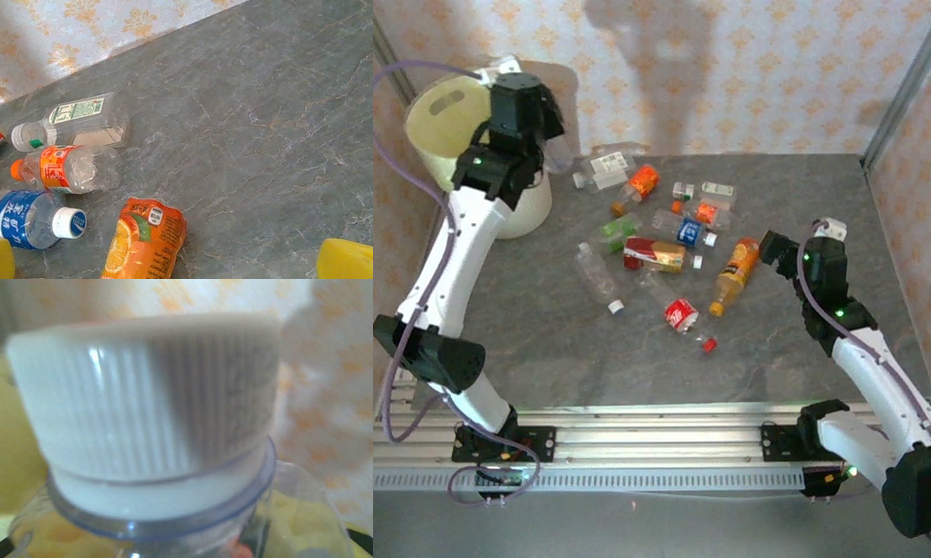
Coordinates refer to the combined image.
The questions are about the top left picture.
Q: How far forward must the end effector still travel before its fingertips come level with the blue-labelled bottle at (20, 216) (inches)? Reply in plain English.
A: Moving straight along its axis, the tool tip reaches the level of the blue-labelled bottle at (20, 216) after 6.8 in.
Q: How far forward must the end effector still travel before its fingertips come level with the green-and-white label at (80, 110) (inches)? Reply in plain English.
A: Moving straight along its axis, the tool tip reaches the level of the green-and-white label at (80, 110) after 11.5 in.
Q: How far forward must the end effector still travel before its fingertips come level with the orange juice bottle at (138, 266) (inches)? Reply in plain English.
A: Moving straight along its axis, the tool tip reaches the level of the orange juice bottle at (138, 266) after 4.2 in.
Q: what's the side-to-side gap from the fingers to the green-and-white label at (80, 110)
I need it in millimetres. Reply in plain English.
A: The side offset from the fingertips to the green-and-white label at (80, 110) works out to 105 mm left.
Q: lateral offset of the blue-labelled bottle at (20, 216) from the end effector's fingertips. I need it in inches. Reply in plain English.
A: The lateral offset of the blue-labelled bottle at (20, 216) from the gripper fingertips is 5.7 in left.
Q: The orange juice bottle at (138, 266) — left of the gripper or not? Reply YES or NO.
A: YES
